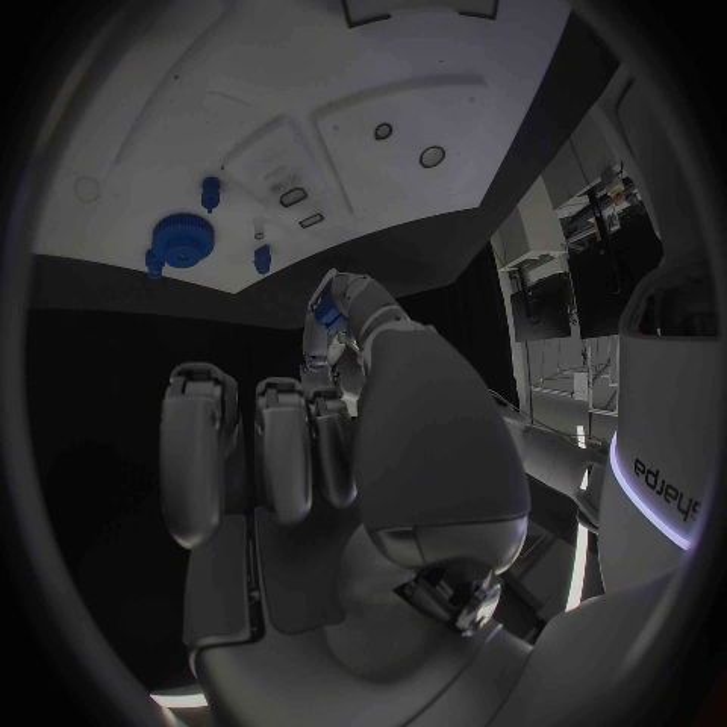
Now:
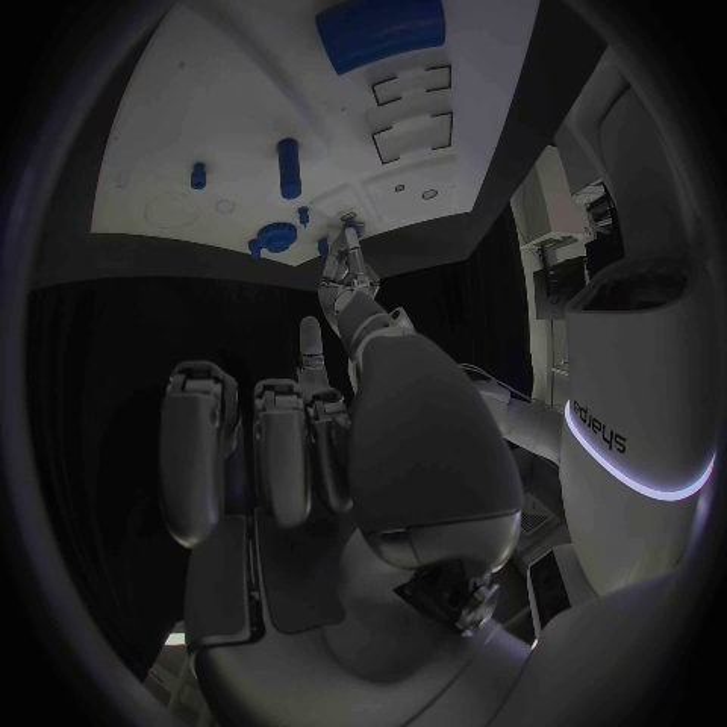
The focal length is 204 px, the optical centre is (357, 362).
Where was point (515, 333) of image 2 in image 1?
[498, 360]
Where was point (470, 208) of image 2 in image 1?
[478, 201]
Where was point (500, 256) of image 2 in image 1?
[478, 280]
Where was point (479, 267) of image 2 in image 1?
[457, 293]
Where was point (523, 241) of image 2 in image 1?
[500, 264]
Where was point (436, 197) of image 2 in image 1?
[442, 165]
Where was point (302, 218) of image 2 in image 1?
[206, 200]
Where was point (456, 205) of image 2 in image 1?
[460, 193]
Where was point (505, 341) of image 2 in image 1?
[487, 369]
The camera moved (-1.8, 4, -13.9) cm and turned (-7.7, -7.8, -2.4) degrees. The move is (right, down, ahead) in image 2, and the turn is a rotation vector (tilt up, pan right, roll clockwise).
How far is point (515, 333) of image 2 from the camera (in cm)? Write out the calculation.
Match in image 1: (498, 360)
Lens distortion: too large to triangulate
Depth ≈ 108.8 cm
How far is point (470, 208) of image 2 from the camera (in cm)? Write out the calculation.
Match in image 1: (478, 201)
Lens distortion: too large to triangulate
Depth ≈ 29.3 cm
